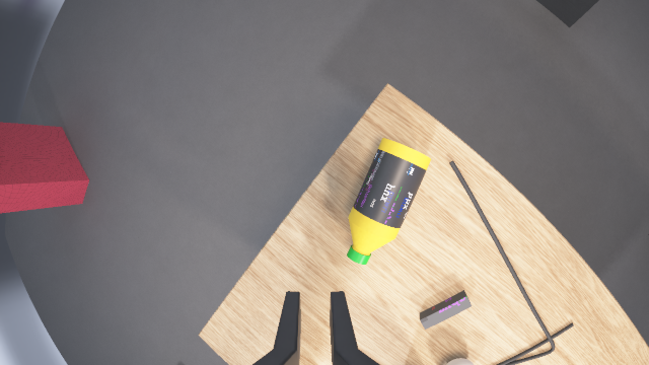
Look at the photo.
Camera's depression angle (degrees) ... 75
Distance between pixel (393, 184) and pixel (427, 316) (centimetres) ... 20
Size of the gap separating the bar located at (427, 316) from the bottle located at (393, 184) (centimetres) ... 12
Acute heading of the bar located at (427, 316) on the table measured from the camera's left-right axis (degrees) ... 32
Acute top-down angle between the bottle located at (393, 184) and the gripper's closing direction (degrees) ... 67
